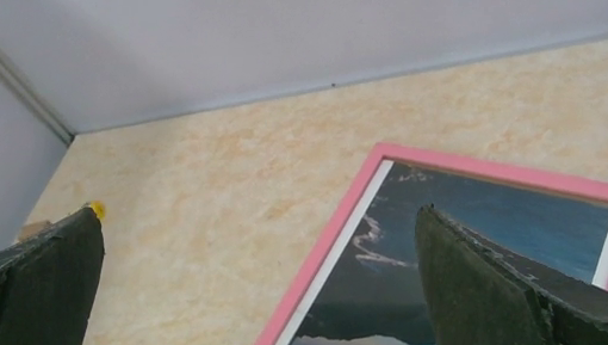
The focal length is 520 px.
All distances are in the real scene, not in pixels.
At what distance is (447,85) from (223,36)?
385 millimetres

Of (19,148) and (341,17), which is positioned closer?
(341,17)

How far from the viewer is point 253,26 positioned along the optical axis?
2.815ft

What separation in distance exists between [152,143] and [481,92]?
23.88 inches

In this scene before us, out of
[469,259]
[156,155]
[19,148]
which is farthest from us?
[19,148]

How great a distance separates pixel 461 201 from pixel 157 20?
0.588 metres

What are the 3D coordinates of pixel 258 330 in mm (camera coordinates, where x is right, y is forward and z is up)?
(-58, 650, -195)

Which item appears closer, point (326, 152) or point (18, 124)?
point (326, 152)

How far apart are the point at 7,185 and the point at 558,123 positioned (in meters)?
1.003

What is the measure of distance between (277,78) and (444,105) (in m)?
0.310

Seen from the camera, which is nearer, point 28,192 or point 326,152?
point 326,152

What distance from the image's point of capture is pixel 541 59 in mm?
768

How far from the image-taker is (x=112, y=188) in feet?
3.122

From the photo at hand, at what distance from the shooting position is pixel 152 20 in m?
0.882

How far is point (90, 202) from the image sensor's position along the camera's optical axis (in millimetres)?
946

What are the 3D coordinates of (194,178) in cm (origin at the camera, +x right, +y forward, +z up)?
(-18.9, 88.1, -0.9)

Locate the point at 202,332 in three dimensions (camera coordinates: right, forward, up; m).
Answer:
(-0.134, 0.676, -0.207)

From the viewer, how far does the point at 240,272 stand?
0.716 metres

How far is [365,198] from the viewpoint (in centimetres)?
72.0

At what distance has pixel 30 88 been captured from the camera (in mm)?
1061

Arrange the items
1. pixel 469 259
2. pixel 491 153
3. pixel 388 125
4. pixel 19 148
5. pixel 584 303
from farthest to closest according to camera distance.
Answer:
pixel 19 148, pixel 388 125, pixel 491 153, pixel 469 259, pixel 584 303

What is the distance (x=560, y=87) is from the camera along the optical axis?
0.723 m
